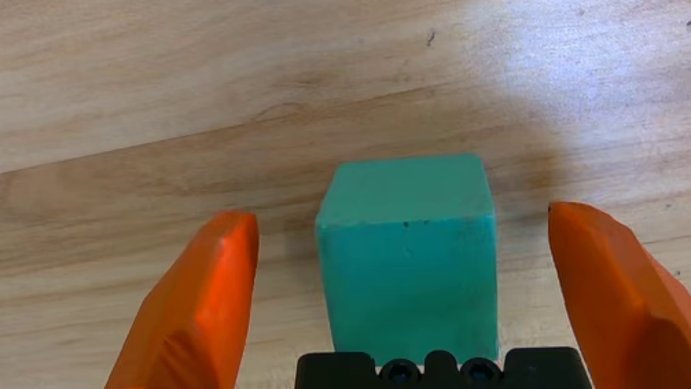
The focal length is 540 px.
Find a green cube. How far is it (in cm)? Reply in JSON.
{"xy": [408, 254], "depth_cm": 12.1}
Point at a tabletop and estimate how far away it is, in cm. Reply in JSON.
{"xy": [482, 14], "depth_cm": 13.7}
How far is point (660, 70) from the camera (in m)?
0.14
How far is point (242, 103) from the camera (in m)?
0.15
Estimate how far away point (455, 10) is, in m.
0.14
